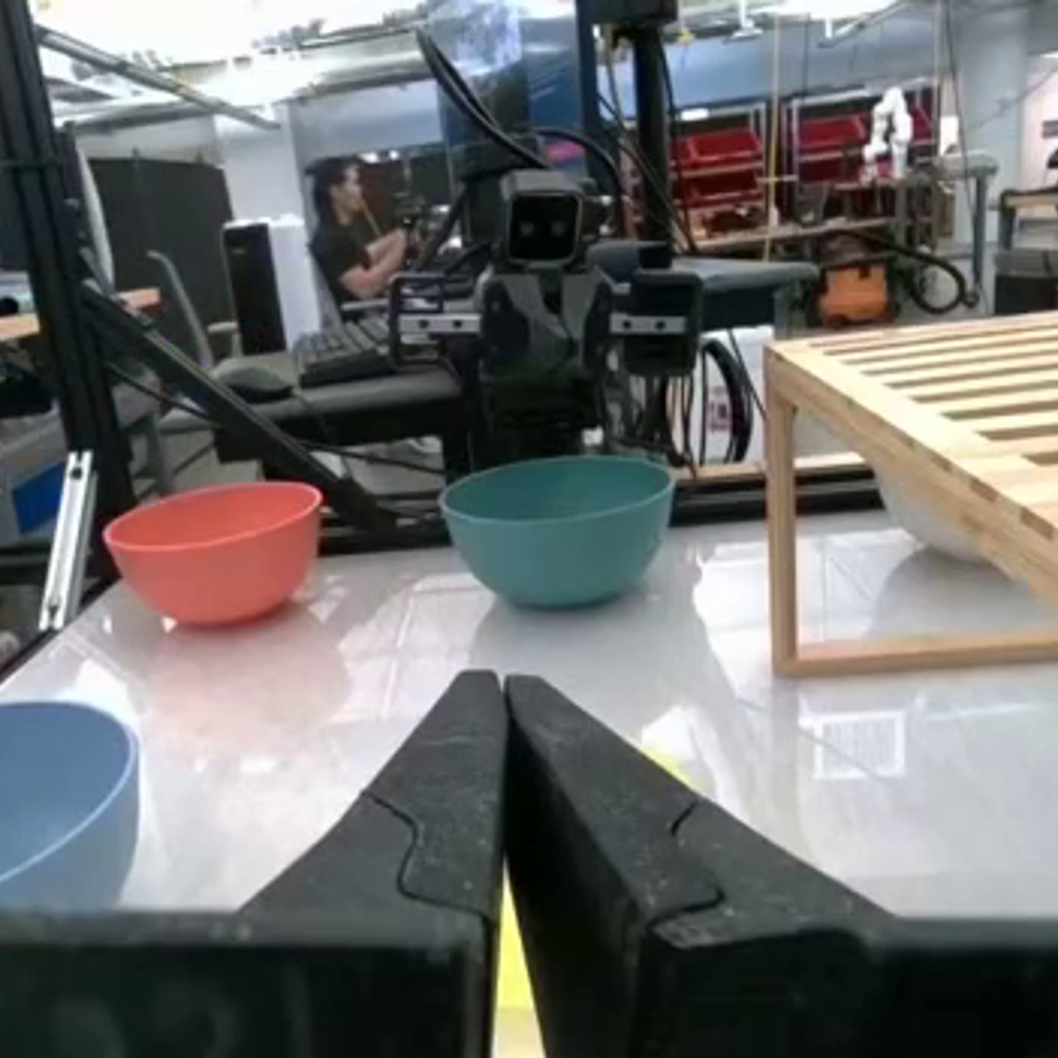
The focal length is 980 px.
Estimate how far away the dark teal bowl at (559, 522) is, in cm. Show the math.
True size ≈ 13.2 cm
Opposite edges: (453, 541), (666, 524)
Size in the image = √((666 − 453)² + (541 − 524)²) = 214 px
Depth = focal length × true size ÷ size in the image = 980 × 13.2 ÷ 214 = 60.4 cm
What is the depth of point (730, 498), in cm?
75.6
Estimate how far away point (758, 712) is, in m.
0.482
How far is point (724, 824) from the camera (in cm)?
7.0
